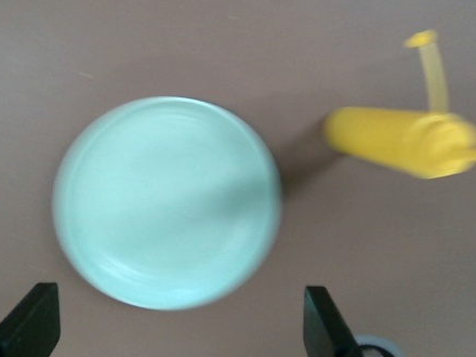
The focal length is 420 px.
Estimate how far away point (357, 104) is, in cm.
43.4
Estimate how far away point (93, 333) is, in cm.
40.8
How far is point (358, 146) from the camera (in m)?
0.365
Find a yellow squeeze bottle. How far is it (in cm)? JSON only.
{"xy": [428, 145], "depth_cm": 28.6}
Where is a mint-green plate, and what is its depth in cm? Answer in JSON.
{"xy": [166, 200], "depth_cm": 40.1}
